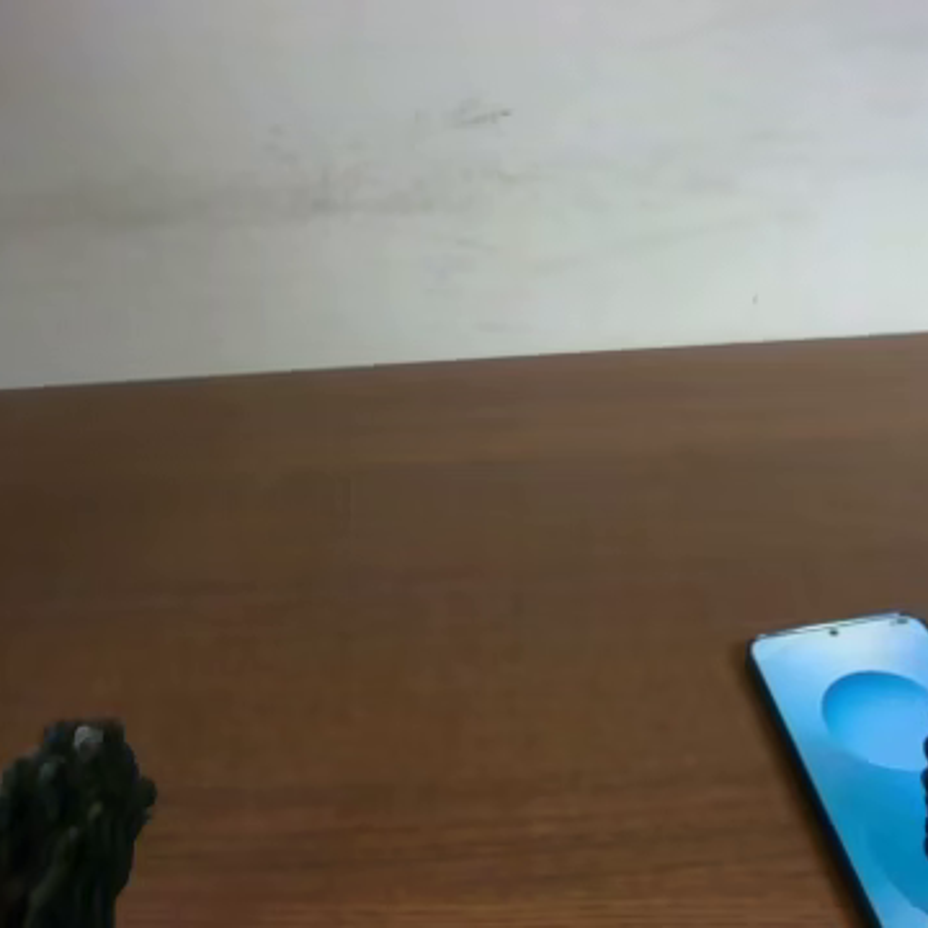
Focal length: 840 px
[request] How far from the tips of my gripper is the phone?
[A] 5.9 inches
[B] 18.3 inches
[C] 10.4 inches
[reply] [C]
